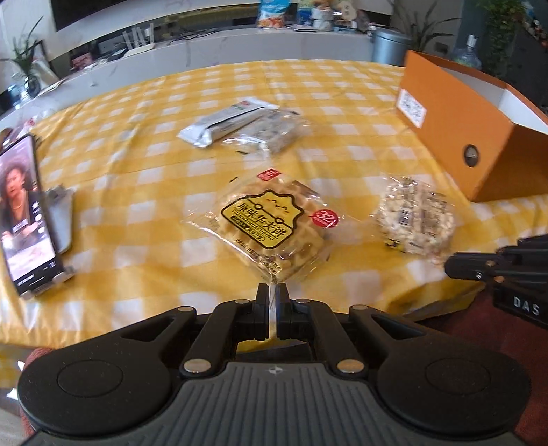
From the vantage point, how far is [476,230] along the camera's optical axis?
221mm

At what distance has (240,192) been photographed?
0.203 meters

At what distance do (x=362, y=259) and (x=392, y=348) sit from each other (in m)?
0.146

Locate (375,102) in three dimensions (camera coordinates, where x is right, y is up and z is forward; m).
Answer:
(0.176, 0.209, 0.393)

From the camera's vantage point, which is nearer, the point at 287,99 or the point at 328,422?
the point at 328,422

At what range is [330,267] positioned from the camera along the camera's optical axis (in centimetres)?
20.0

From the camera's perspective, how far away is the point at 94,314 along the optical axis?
169 mm

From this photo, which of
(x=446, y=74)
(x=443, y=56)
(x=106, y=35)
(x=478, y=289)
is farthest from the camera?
(x=443, y=56)

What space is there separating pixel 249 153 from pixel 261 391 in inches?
10.54

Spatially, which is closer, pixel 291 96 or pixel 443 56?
pixel 291 96

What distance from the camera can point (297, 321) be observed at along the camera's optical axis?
0.098 m

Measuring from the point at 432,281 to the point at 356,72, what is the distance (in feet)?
1.626

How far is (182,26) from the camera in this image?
1.268 meters

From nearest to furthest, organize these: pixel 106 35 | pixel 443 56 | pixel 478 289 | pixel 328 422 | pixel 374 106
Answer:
pixel 328 422 → pixel 478 289 → pixel 374 106 → pixel 106 35 → pixel 443 56

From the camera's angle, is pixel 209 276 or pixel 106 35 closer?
pixel 209 276

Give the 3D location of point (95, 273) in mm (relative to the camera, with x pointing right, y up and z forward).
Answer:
(-162, -44, 193)

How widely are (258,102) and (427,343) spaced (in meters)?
0.380

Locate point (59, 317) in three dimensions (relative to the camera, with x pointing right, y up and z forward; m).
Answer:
(-0.194, -0.084, 0.164)

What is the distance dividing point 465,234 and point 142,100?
0.557 metres

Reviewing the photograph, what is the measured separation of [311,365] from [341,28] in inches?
73.61

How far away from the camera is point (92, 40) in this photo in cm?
111.7

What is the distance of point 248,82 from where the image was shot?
0.436m

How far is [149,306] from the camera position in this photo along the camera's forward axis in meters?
0.178
